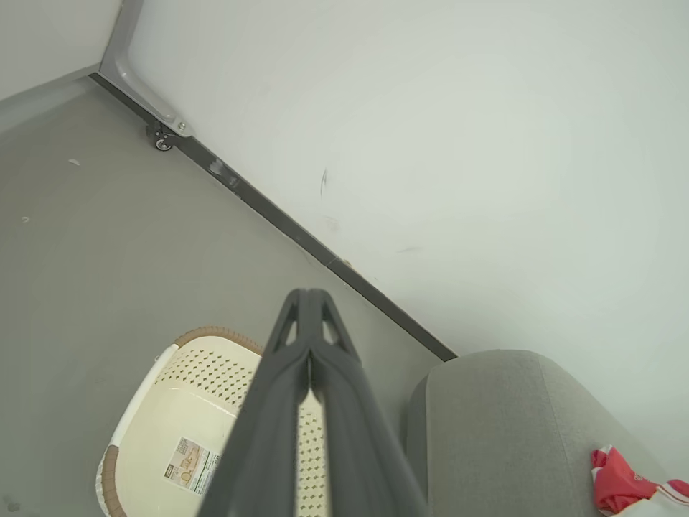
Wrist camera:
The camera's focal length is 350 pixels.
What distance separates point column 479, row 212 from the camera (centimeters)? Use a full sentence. Seen from the camera, point column 479, row 212 lies at a depth of 81 cm.
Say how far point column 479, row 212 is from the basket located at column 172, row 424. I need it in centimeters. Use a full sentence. The distance separating point column 479, row 212 and the basket located at column 172, row 424 is roughly 72 cm.
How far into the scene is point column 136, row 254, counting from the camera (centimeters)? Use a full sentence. In this image, the depth of point column 136, row 254 is roughly 59 cm.
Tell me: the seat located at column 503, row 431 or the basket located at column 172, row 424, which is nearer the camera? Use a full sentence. The seat located at column 503, row 431 and the basket located at column 172, row 424 differ in depth, and the closer of them is the basket.
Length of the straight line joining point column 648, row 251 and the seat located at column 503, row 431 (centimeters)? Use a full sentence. The 3D distance between point column 648, row 251 and the seat located at column 503, row 431 comes to 53 cm.
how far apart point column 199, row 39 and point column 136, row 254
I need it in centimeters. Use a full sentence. The 3D distance between point column 199, row 39 and point column 136, row 254 comes to 44 cm.
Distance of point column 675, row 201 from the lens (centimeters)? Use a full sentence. From the lens, point column 675, row 201 is about 73 cm away.
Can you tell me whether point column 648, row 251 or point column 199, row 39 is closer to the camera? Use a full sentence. Of point column 648, row 251 and point column 199, row 39, nearest the camera position is point column 199, row 39.
